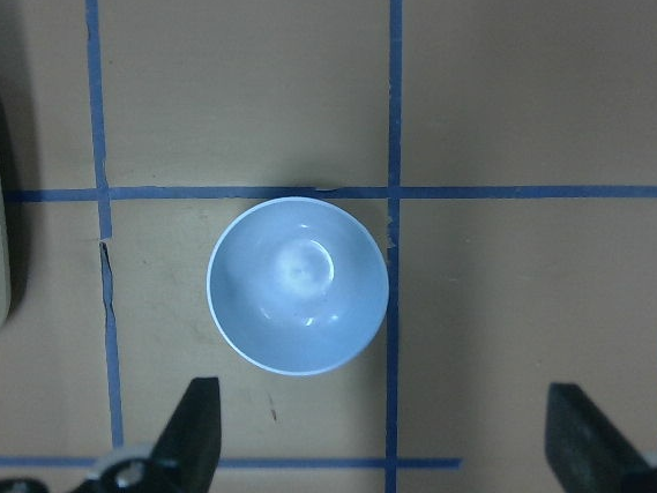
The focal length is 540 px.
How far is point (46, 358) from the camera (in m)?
0.47
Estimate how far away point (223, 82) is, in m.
0.43
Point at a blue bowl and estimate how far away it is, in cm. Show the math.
Location: (298, 282)
Opposite edges: (207, 286), (388, 286)
Size in the image = 388 - 207 = 181 px
Actual size: about 13.7 cm
Depth = focal length * actual size / size in the image = 540 * 13.7 / 181 = 40.9 cm
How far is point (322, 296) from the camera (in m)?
0.45
